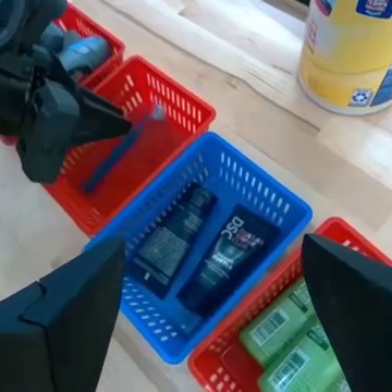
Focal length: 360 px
What's the range from the camera to the blue basket near <278, 196> (centimetres)?
28.3 cm
Checking alignment with the blue basket near <278, 196>: does the arm go left or right?
right
